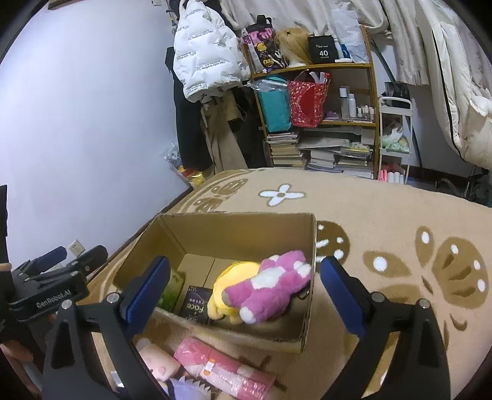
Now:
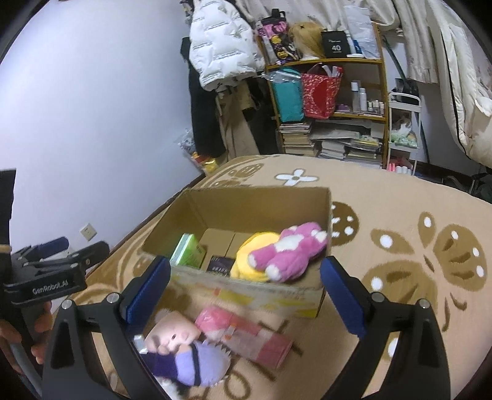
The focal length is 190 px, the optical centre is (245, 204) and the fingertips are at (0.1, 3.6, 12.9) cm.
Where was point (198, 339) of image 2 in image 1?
[175, 375]
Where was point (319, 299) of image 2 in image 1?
[300, 346]
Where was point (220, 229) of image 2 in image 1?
[199, 254]
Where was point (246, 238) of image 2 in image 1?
[225, 266]
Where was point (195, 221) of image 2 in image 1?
[172, 246]
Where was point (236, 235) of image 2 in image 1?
[216, 262]
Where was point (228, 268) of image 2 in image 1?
[205, 301]
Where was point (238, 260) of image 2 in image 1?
[215, 293]
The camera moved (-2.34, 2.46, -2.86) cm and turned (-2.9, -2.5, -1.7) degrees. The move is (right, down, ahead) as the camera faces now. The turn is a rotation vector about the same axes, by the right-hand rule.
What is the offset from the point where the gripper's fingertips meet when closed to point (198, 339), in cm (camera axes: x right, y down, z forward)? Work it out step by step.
Match in image 1: (175, 375)
Lens distortion: too large to triangulate
Depth ≈ 20.2 cm
Right of the camera ≈ -6.4 cm
Down from the camera ≈ 18.2 cm
Offset = (right, down, depth) - fingertips = (-6.4, 18.2, 20.2) - (0.1, 3.6, 12.9) = (-6.5, 14.6, 7.3) cm
Would the fingertips close on that exact spot? no
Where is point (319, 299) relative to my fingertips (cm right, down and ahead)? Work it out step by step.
Match in image 1: (300, 346)
Lens distortion: too large to triangulate
Depth ≈ 15.7 cm
Right of the camera ≈ 7.2 cm
Down from the camera ≈ 9.3 cm
Offset = (right, down, depth) - fingertips = (7.2, 9.3, 15.7) - (0.1, 3.6, 12.9) = (7.1, 5.7, 2.8) cm
Would the fingertips close on that exact spot? no
